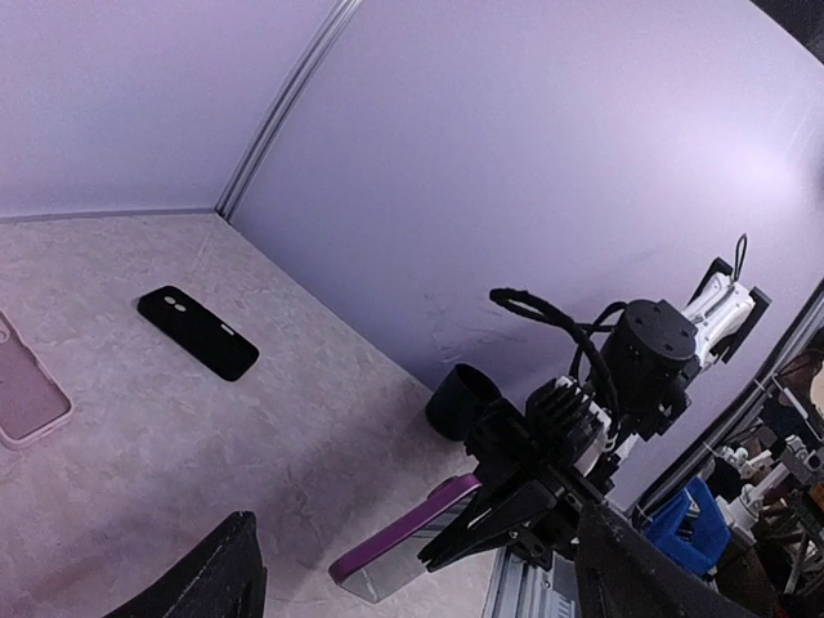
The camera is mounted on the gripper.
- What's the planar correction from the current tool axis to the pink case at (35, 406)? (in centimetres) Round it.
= 31 left, 10 down
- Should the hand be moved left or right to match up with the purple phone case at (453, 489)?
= right
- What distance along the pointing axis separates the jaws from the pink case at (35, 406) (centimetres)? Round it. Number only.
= 15
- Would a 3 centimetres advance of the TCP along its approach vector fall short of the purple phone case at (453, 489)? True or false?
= true
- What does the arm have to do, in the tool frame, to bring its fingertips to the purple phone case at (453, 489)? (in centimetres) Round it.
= 1 right, 5 down, 6 forward
